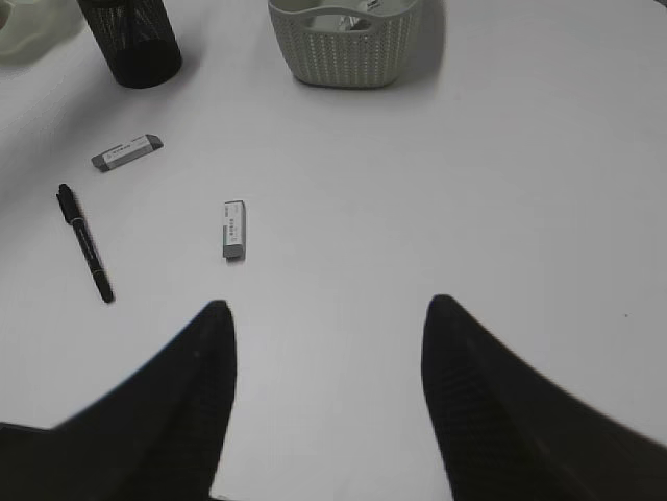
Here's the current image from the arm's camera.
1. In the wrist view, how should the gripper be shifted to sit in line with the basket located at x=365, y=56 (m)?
Right: 0.041 meters, then up: 0.022 meters.
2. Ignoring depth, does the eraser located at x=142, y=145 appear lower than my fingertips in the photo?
No.
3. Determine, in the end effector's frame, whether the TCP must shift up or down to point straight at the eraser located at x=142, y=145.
Down.
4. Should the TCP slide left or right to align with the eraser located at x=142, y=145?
Left.
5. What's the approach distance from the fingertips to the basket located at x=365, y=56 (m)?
Around 0.410 meters.
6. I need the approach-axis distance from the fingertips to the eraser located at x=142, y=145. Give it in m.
Around 0.379 meters.
